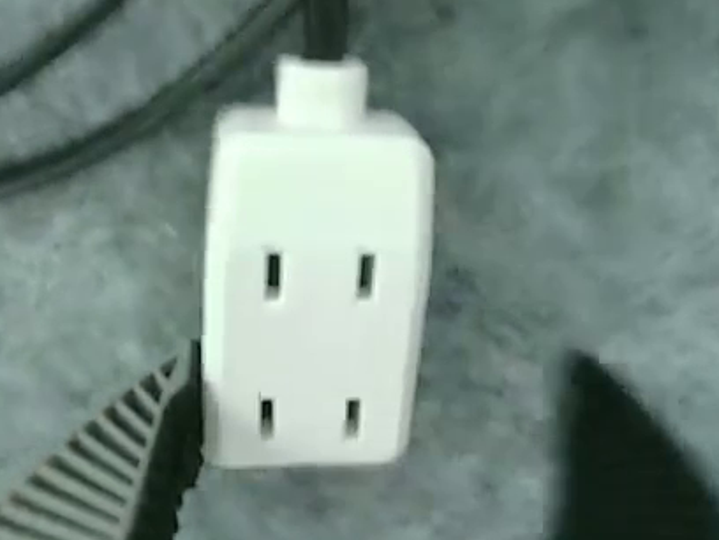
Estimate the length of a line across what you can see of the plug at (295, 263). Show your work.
Real span: about 2.7 cm
Edges: (205, 260), (428, 268)
Span in the image = sqrt((428 - 205)^2 + (268 - 260)^2) = 223 px
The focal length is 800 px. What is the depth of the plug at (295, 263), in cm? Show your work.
Depth = focal length * real span / span in the image = 800 * 2.7 / 223 = 9.7 cm
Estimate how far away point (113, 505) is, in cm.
8.7
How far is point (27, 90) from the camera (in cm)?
10.3
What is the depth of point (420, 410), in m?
0.124
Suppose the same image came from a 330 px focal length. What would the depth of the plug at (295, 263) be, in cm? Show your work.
Depth = focal length * real span / span in the image = 330 * 2.7 / 223 = 4.0 cm
